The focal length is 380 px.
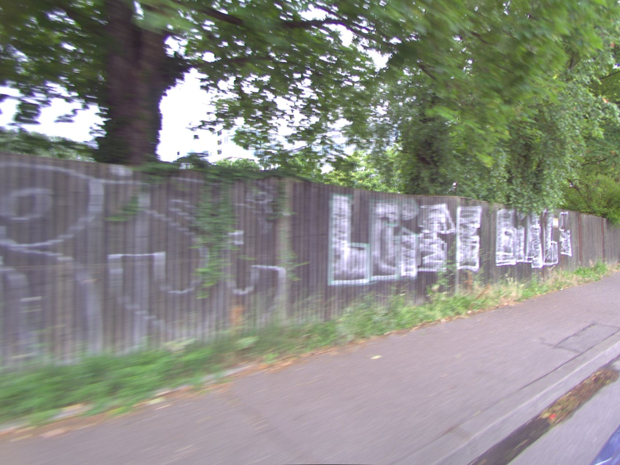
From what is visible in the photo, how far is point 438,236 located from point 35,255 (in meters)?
5.86

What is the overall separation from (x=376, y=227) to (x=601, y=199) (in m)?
14.8

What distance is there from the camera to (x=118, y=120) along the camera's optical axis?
4.90 metres

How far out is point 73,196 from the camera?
3607mm

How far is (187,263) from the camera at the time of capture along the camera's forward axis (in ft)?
13.9

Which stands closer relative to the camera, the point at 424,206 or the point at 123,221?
the point at 123,221

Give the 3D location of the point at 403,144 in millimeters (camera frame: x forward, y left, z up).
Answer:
(7861, -1941, 1747)

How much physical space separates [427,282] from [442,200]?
149 cm

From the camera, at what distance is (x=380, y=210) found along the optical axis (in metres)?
6.04

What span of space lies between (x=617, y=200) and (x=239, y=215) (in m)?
17.8

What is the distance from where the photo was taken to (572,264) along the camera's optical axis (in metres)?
11.4

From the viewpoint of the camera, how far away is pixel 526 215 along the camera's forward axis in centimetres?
911

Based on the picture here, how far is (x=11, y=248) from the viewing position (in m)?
3.37

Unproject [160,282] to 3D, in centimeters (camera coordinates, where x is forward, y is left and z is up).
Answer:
(408, 155, -50)

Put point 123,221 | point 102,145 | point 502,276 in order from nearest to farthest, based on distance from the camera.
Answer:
1. point 123,221
2. point 102,145
3. point 502,276

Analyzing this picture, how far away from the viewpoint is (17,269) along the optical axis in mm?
3362

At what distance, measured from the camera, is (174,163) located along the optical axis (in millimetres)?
4066

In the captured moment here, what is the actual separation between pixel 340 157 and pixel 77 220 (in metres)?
3.64

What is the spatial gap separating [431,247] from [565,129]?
3.94 m

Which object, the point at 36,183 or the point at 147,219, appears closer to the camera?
the point at 36,183

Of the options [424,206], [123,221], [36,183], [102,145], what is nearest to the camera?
[36,183]

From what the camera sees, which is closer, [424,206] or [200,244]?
[200,244]

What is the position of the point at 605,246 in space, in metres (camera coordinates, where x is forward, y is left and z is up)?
(15.03, -11.99, -0.56)
